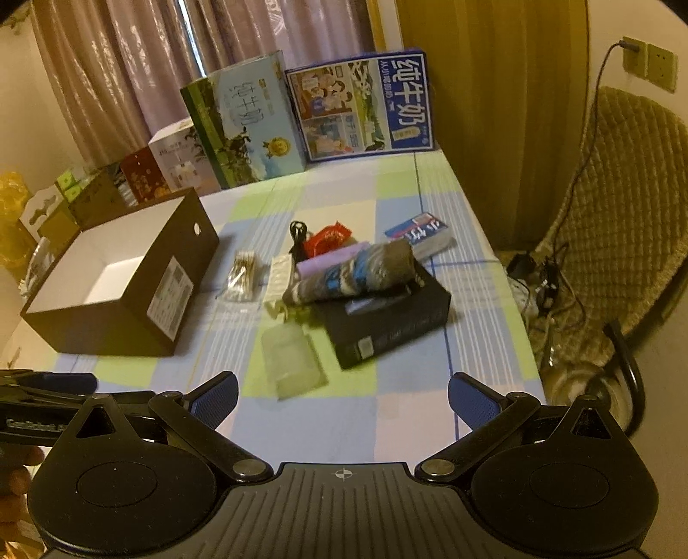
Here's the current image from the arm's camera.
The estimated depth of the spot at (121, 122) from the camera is 48 inches.
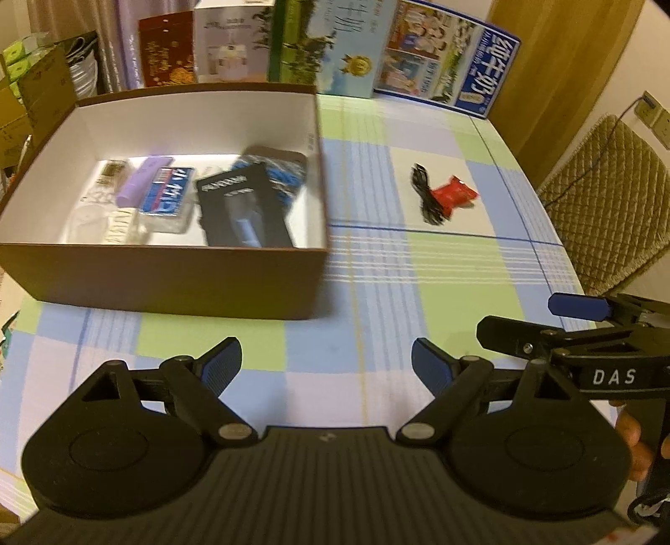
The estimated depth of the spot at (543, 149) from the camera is 32 inches.
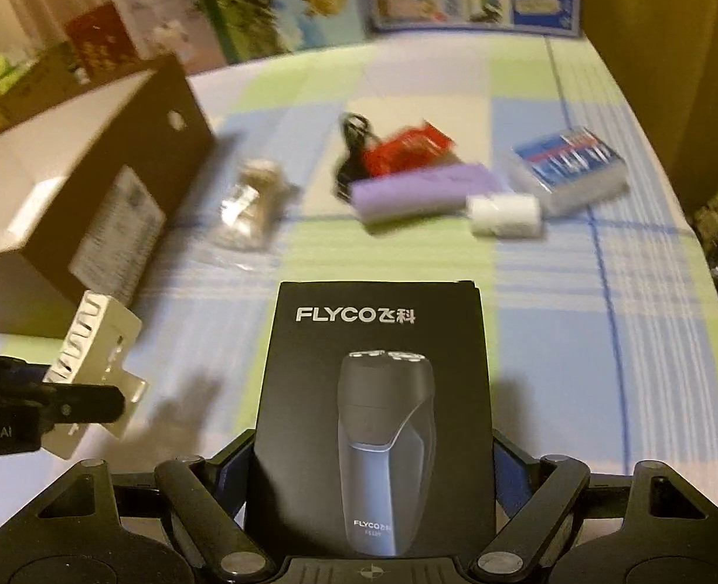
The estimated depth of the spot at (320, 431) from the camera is 5 inches.
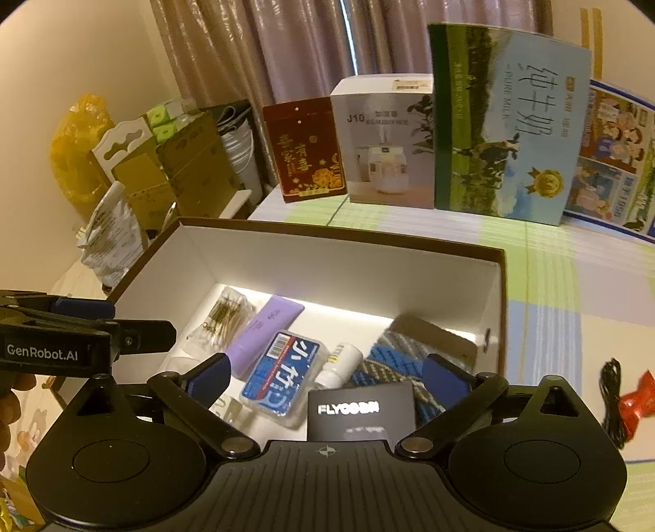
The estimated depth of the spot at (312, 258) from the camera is 11 inches.
